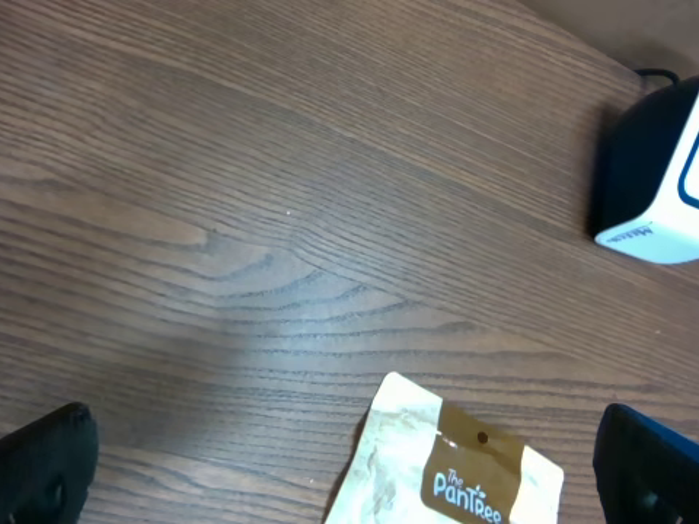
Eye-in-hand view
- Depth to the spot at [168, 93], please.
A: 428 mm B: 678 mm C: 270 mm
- C
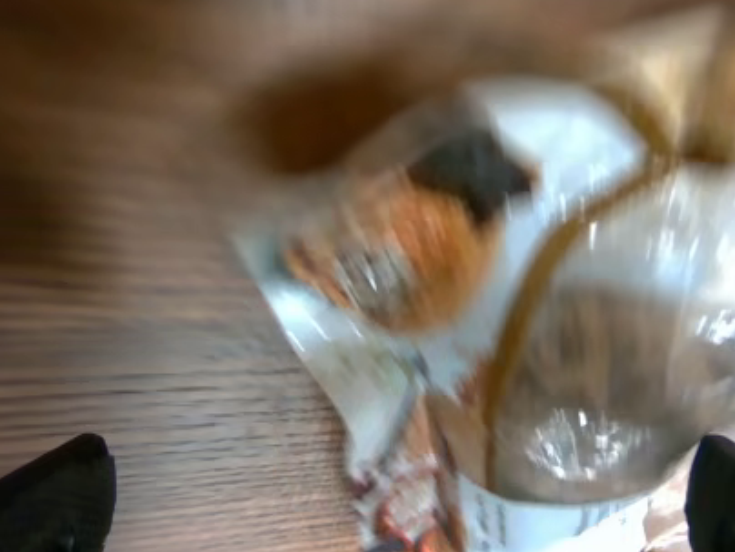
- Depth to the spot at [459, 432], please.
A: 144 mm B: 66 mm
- A
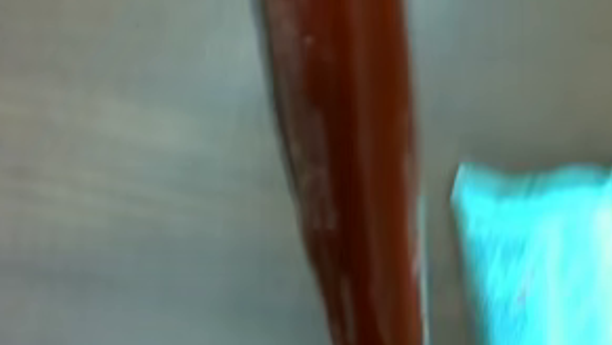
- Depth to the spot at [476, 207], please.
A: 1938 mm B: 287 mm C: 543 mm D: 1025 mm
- B
